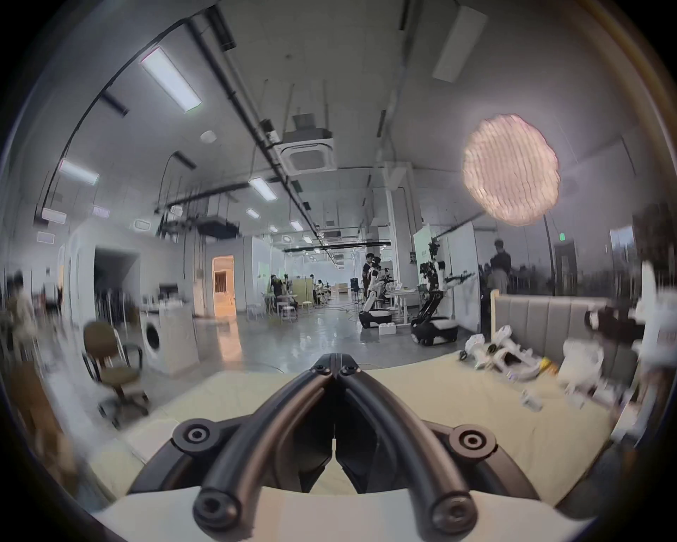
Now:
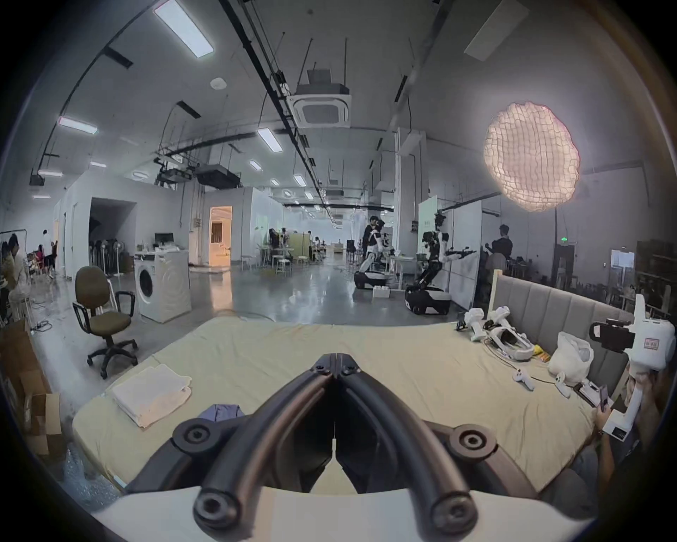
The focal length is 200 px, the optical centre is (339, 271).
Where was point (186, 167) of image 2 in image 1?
[186, 218]
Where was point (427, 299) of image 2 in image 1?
[434, 330]
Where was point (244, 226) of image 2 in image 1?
[246, 275]
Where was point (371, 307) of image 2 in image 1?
[380, 346]
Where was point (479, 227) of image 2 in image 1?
[474, 249]
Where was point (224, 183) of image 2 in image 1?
[224, 233]
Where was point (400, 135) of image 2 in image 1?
[387, 169]
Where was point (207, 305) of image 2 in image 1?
[216, 356]
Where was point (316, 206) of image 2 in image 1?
[316, 249]
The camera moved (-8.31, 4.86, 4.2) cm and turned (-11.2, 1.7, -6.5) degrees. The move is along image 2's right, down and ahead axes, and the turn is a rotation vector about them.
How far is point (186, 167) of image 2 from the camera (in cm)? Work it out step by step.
Same point in image 1: (186, 218)
Lens distortion: too large to triangulate
Depth ≈ 500.0 cm
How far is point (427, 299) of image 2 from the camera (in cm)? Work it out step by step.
Same point in image 1: (434, 330)
Lens distortion: too large to triangulate
Depth ≈ 268.9 cm
